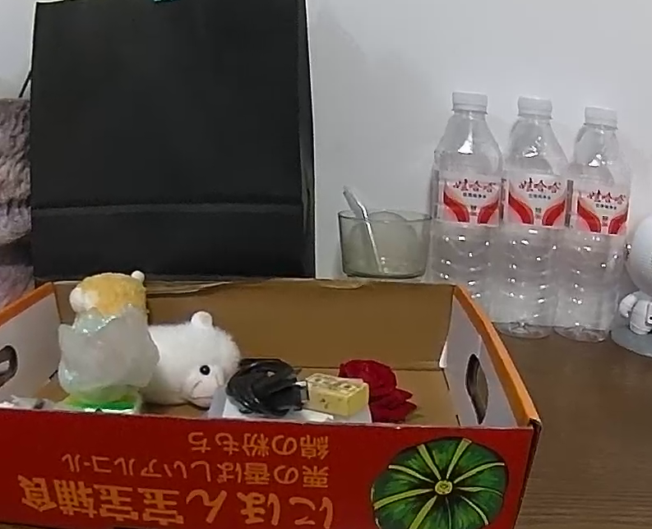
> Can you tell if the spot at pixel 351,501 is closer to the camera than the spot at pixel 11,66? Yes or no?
Yes.
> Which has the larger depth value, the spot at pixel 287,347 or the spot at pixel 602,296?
spot at pixel 602,296
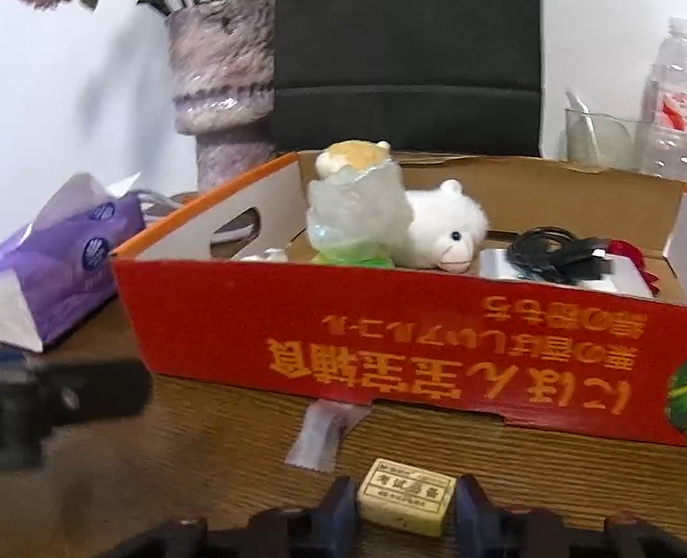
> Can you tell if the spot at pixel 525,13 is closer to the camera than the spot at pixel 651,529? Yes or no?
No.
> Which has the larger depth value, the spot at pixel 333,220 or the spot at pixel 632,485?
spot at pixel 333,220
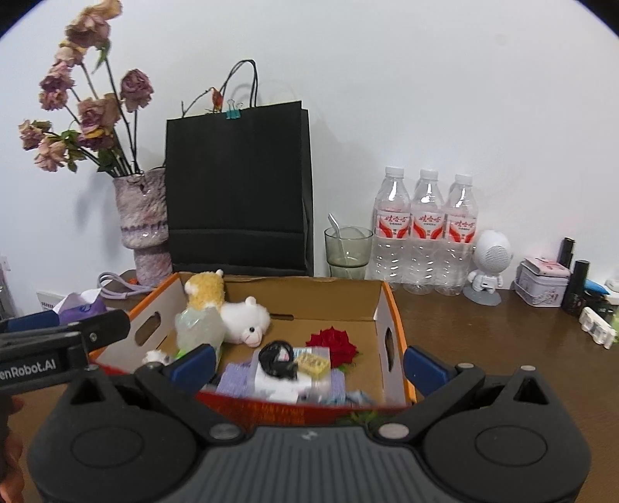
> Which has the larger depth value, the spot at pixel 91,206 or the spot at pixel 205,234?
spot at pixel 91,206
